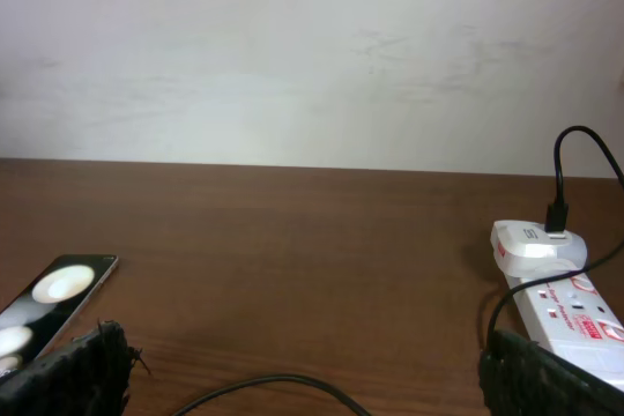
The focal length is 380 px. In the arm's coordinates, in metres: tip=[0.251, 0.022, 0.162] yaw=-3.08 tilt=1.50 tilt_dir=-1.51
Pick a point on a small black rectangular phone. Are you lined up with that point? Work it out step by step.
Small black rectangular phone: pixel (16, 336)
Going straight down, the gripper lands: below the image
Error right in the image ≈ -0.263 m
Error up in the image ≈ 0.163 m
Image right, in the arm's axes = (cos(yaw), sin(yaw)) = (cos(-3.08), sin(-3.08)) = (-0.998, -0.062)
Image up, in the arm's axes = (-sin(yaw), cos(yaw)) = (0.062, -0.998)
Move = error right × image right + error up × image up = -0.263 × (-0.998, -0.062) + 0.163 × (0.062, -0.998) = (0.273, -0.146) m
Target = tip + move = (0.251, 0.022) + (0.273, -0.146) = (0.524, -0.124) m
Distance to move = √(0.273² + (-0.146)²) = 0.310 m
Lined up (within 0.02 m)? 0.310 ≥ 0.02, so no
